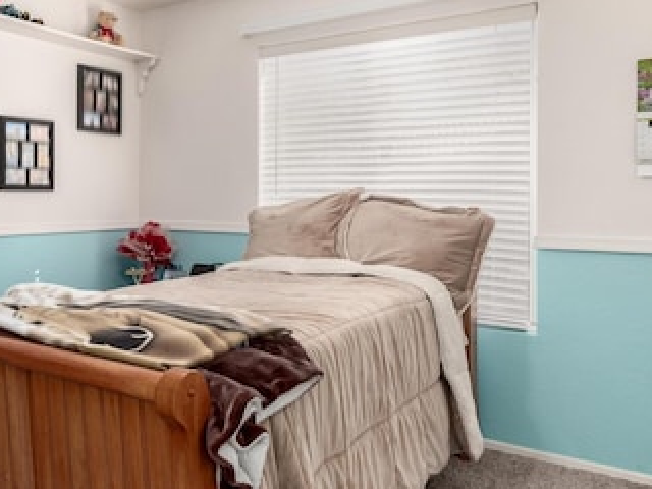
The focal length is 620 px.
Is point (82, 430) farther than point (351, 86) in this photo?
No

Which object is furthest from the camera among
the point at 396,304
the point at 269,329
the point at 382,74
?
the point at 382,74

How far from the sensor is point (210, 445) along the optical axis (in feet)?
3.73

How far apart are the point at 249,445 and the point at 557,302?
6.94ft

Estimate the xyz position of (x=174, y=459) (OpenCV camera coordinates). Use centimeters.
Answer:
(-30, 41, 119)

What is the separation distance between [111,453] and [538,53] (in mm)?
2516

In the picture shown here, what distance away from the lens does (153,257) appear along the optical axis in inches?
148

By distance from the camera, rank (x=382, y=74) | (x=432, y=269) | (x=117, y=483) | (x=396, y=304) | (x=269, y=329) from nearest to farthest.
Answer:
(x=117, y=483)
(x=269, y=329)
(x=396, y=304)
(x=432, y=269)
(x=382, y=74)

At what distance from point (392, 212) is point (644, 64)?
118 centimetres

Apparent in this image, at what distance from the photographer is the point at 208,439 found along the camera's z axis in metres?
1.14

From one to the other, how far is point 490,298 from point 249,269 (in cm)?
117

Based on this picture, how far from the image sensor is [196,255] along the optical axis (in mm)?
3918

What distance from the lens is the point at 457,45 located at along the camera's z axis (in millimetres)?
3086

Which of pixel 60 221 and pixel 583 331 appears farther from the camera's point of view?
pixel 60 221

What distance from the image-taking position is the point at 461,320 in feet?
8.97

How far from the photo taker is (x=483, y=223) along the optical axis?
2.70 metres

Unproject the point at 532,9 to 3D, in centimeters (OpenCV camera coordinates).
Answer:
(92, -108, 291)

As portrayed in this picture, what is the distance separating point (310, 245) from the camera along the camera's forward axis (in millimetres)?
2954

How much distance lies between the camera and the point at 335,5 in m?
3.33

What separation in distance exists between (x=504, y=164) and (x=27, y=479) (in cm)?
242

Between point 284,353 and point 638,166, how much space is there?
6.46ft

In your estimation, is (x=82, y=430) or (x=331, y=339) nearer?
(x=82, y=430)

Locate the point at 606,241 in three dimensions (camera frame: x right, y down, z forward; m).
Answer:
(1.17, -0.03, 2.85)
